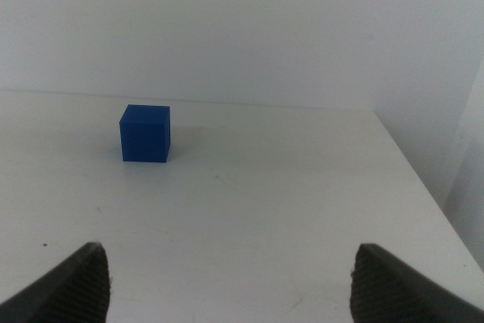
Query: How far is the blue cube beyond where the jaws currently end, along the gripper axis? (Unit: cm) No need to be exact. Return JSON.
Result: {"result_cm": 33}
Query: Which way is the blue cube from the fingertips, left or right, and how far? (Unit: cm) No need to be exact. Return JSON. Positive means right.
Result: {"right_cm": -8}
